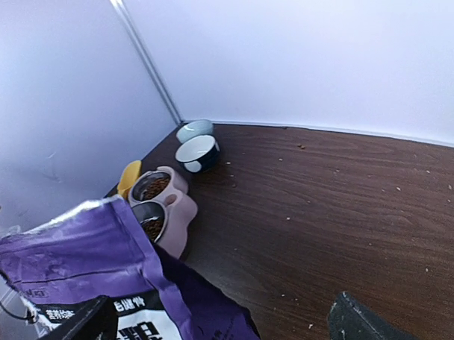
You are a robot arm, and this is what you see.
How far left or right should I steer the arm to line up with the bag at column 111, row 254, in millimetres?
Around 61mm to the left.
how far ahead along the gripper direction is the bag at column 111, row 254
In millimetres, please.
Still 38mm.
